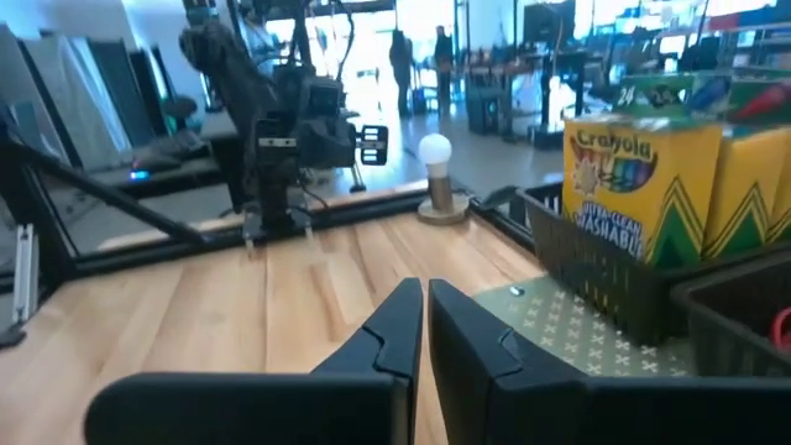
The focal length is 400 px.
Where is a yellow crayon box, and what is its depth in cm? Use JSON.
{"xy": [750, 152], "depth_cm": 16.1}
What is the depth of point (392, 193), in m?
0.898
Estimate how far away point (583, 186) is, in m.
0.220
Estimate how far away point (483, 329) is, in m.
0.073
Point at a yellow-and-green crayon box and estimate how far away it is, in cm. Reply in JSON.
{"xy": [638, 161], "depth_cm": 17.7}
